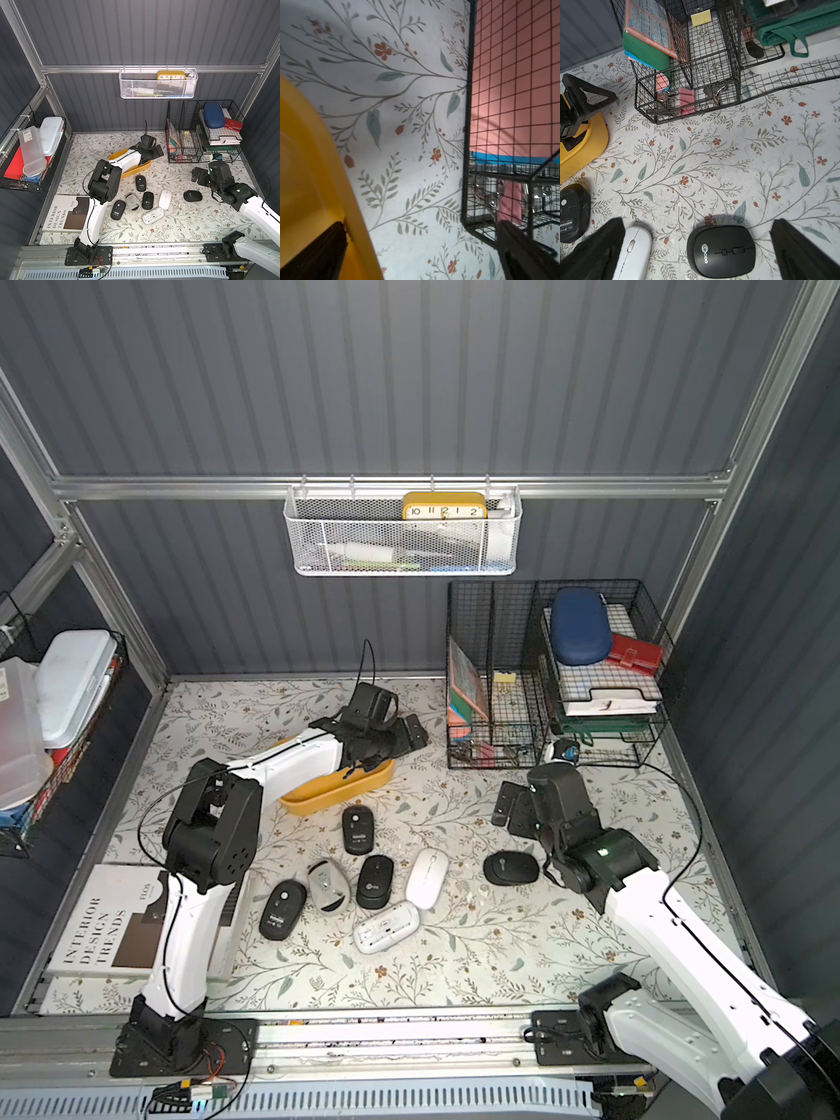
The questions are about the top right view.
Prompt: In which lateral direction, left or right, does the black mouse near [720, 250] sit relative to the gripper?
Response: right

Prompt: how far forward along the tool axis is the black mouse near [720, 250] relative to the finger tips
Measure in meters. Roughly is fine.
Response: 0.07

